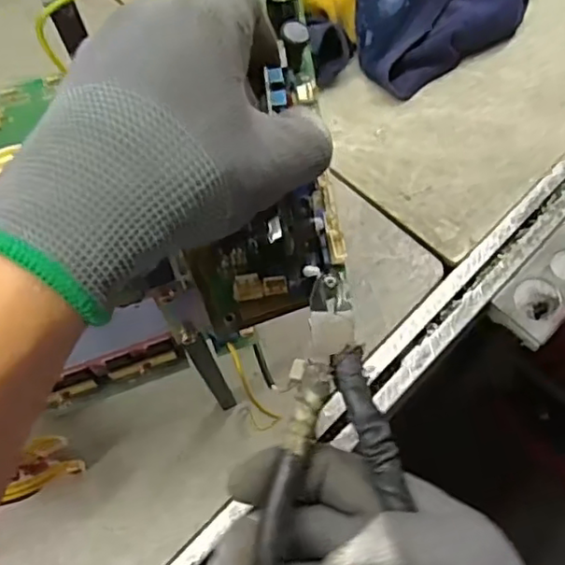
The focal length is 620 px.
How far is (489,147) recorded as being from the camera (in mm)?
591

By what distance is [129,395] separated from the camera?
507 mm

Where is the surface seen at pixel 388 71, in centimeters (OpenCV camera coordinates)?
(10.2, -20.2, 60.1)

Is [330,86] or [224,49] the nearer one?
[224,49]

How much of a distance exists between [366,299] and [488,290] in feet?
0.354

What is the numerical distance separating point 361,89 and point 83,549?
1.563ft

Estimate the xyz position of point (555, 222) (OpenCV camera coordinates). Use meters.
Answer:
(0.248, -0.054, 0.552)

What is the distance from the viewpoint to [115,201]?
0.610ft

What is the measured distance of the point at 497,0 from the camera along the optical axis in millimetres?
613

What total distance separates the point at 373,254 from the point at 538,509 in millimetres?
713

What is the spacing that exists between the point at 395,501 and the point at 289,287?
0.326 ft

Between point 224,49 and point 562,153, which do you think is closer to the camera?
point 224,49

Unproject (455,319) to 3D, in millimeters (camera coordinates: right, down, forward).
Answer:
(146, 32, 516)

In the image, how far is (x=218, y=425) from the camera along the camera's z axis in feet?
1.582

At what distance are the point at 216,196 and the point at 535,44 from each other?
22.24 inches

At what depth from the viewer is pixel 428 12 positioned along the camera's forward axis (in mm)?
625

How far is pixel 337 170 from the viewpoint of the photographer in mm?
579

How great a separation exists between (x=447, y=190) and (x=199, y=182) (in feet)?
1.371

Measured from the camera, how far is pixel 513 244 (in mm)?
548

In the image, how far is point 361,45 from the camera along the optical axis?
0.628 meters

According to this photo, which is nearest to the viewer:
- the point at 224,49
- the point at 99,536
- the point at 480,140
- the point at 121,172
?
the point at 121,172

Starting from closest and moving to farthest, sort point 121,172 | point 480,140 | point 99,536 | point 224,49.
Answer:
point 121,172 < point 224,49 < point 99,536 < point 480,140
